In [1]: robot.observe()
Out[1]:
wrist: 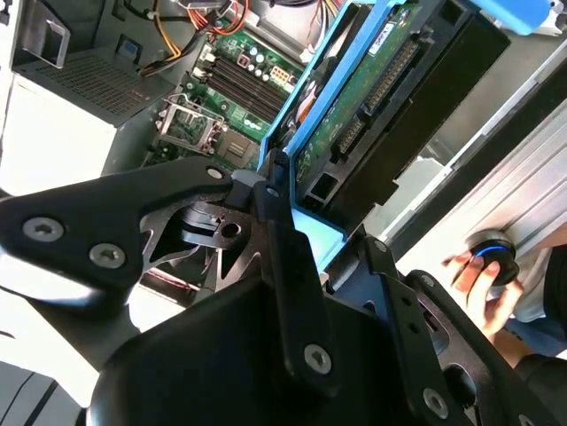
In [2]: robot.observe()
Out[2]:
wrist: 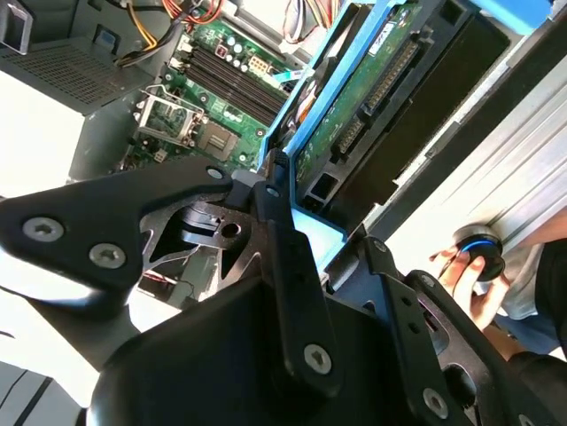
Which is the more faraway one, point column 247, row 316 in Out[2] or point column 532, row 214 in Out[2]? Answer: point column 532, row 214 in Out[2]
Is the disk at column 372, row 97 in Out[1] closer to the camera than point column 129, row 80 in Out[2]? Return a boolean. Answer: true
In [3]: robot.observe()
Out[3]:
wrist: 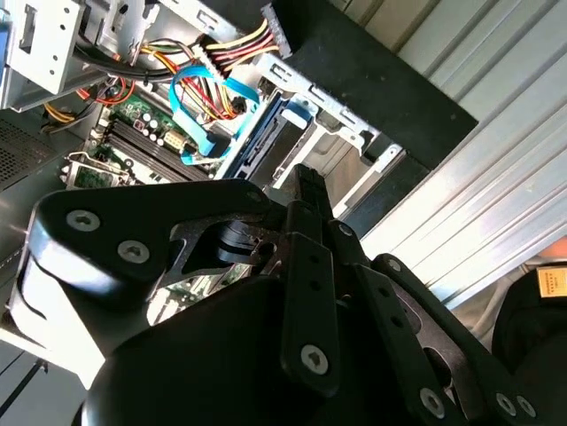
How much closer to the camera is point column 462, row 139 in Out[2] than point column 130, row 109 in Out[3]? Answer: 5.2 inches
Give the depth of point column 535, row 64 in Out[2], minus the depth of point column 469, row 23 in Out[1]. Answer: 4.7 inches
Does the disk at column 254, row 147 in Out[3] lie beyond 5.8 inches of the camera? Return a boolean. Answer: true
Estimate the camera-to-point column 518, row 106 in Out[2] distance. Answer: 15.9 inches
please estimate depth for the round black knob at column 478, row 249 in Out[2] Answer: 18.4 inches
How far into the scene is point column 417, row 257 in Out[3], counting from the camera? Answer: 17.9 inches
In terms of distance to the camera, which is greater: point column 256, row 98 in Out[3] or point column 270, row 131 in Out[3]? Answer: point column 256, row 98 in Out[3]
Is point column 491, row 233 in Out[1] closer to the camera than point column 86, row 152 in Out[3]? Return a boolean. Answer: false
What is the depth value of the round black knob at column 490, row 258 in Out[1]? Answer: 18.5 inches
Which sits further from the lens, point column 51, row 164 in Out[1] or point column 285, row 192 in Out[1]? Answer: point column 51, row 164 in Out[1]
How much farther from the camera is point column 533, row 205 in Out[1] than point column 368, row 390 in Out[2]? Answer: 15.5 inches
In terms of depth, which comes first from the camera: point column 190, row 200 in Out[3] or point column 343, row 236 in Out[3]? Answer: point column 190, row 200 in Out[3]
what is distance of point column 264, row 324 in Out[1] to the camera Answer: 2.9 inches
